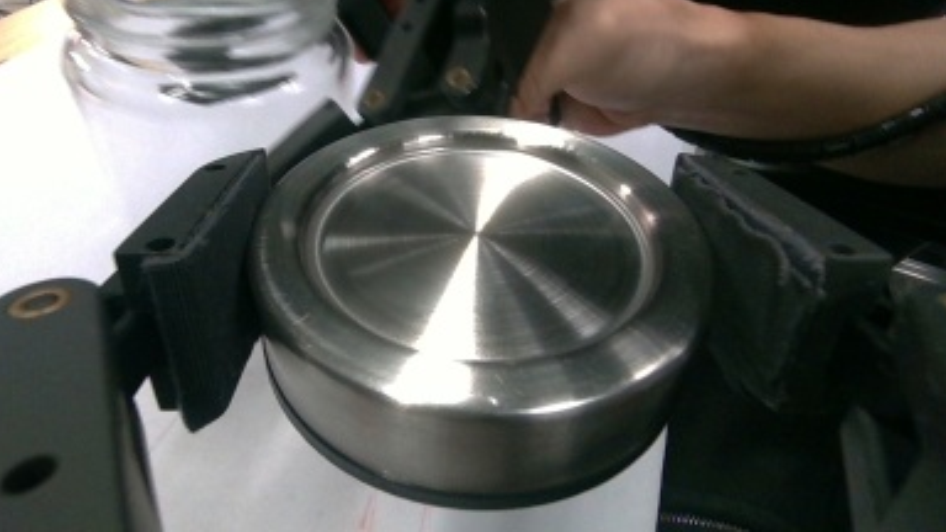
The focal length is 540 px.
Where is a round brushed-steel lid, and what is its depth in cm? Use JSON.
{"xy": [481, 257], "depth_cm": 8.4}
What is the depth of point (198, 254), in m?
0.07
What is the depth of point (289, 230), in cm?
8.6
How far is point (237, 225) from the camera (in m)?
0.08
